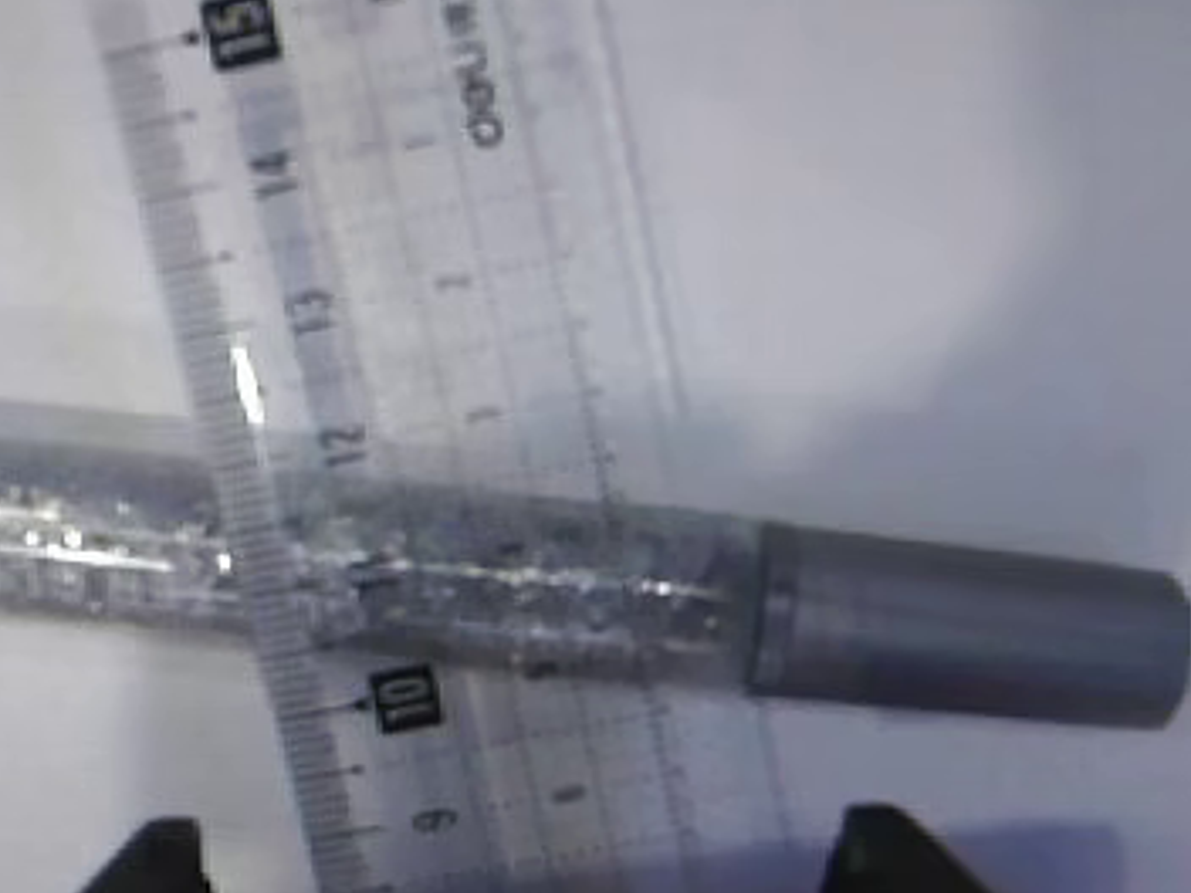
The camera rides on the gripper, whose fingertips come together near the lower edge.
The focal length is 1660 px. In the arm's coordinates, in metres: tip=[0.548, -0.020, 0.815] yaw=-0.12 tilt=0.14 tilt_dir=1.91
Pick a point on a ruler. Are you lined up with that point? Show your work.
Ruler: pixel (431, 607)
Going straight down, the gripper lands at: (510, 789)
Error right in the image: about -0.006 m
Error up in the image: about 0.015 m
Image right, in the arm's axes = (cos(yaw), sin(yaw)) = (cos(-0.12), sin(-0.12)) = (0.993, -0.120)
Image up, in the arm's axes = (-sin(yaw), cos(yaw)) = (0.120, 0.993)
Move = error right * image right + error up * image up = -0.006 * (0.993, -0.120) + 0.015 * (0.120, 0.993) = (-0.004, 0.016) m
New position = tip + move = (0.548, -0.020) + (-0.004, 0.016) = (0.544, -0.004) m
Length of the move = sqrt((-0.004)^2 + 0.016^2) = 0.016 m
Lined up (within 0.02 m)? 0.016 < 0.02, so yes
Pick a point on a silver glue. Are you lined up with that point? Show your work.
Silver glue: pixel (346, 569)
Going straight down, the gripper lands at: (510, 789)
Error right in the image: about -0.012 m
Error up in the image: about 0.018 m
Image right, in the arm's axes = (cos(yaw), sin(yaw)) = (cos(-0.12), sin(-0.12)) = (0.993, -0.120)
Image up, in the arm's axes = (-sin(yaw), cos(yaw)) = (0.120, 0.993)
Move = error right * image right + error up * image up = -0.012 * (0.993, -0.120) + 0.018 * (0.120, 0.993) = (-0.010, 0.019) m
New position = tip + move = (0.548, -0.020) + (-0.010, 0.019) = (0.538, -0.001) m
Length of the move = sqrt((-0.010)^2 + 0.019^2) = 0.021 m
Lined up (within 0.02 m)? 0.021 >= 0.02, so no
